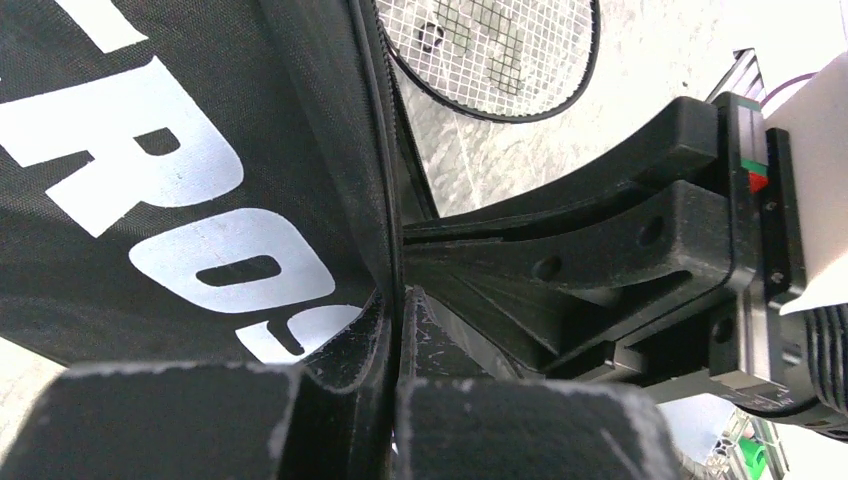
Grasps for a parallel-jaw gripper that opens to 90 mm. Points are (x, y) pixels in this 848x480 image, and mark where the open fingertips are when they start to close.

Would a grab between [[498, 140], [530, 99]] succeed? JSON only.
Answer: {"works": false, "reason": "slips"}

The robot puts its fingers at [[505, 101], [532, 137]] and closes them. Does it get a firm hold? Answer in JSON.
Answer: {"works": true}

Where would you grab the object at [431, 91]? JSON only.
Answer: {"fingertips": [[503, 106], [506, 137]]}

